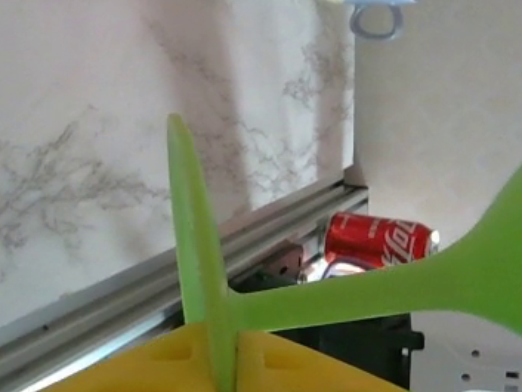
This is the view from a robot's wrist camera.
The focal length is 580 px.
Depth comparison of the red soda can at (x=377, y=241) and the spot at (x=178, y=284): the farther is the red soda can at (x=377, y=241).
Weighing the spot at (x=296, y=271) against the spot at (x=147, y=53) for camera distance, the nearer is the spot at (x=147, y=53).
The spot at (x=458, y=229) is at a depth of 73 cm.
